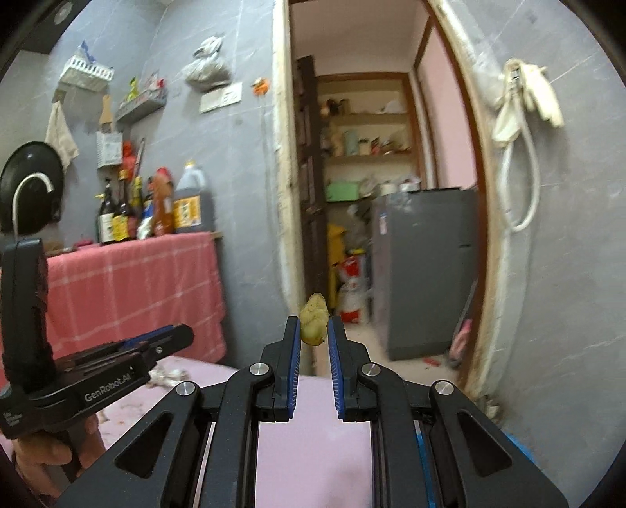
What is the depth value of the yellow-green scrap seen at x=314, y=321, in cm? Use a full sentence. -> The camera sees the yellow-green scrap seen at x=314, y=321 at a depth of 12.3cm.
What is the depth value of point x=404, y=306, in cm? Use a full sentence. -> The camera sees point x=404, y=306 at a depth of 107.9cm.
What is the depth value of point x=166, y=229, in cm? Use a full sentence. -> The camera sees point x=166, y=229 at a depth of 67.6cm.
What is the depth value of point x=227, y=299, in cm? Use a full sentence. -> The camera sees point x=227, y=299 at a depth of 81.4cm.
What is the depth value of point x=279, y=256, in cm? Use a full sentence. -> The camera sees point x=279, y=256 at a depth of 76.3cm.
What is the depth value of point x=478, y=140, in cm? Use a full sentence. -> The camera sees point x=478, y=140 at a depth of 62.4cm.
